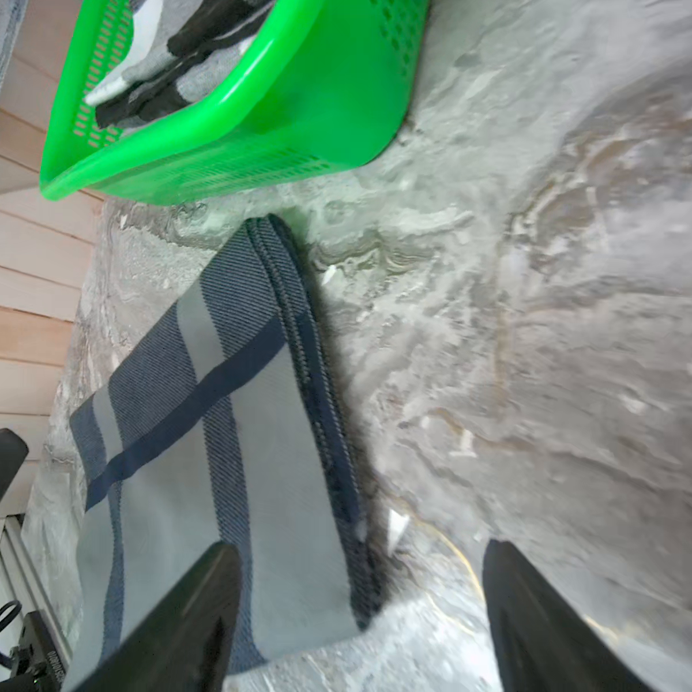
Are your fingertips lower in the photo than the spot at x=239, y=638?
No

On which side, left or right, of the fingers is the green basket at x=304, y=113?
Left

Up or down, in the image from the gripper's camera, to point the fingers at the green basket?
Up

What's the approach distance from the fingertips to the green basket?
13.6 cm

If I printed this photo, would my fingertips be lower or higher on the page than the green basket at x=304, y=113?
Lower

